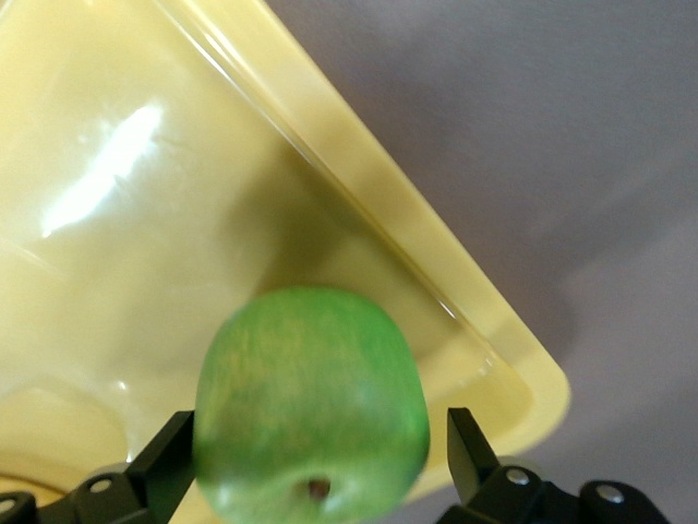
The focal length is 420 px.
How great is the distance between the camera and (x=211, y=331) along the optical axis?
17.9 centimetres

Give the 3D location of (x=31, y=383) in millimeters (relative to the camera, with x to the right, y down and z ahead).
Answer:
(-147, 55, 192)

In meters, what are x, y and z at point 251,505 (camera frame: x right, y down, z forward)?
(-0.028, 0.067, 0.116)

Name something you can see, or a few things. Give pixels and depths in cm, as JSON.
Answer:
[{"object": "apple", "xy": [311, 405], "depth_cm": 11.6}, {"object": "tray floor", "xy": [110, 218], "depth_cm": 14.7}]

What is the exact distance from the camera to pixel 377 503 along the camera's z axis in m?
0.125

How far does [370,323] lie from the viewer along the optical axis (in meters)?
0.140

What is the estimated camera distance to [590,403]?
225 millimetres

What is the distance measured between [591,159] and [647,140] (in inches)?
0.74

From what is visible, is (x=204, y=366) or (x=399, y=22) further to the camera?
(x=204, y=366)

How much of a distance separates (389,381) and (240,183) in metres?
0.080

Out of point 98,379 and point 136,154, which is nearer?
point 136,154

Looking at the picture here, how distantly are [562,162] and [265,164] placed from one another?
10.2cm

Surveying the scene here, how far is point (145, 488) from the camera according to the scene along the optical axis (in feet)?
0.366

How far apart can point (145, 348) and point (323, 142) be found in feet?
0.433

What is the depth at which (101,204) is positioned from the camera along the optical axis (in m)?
0.144

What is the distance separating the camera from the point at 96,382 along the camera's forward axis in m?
0.194

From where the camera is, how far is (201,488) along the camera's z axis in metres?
0.122

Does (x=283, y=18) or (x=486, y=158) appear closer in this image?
(x=283, y=18)
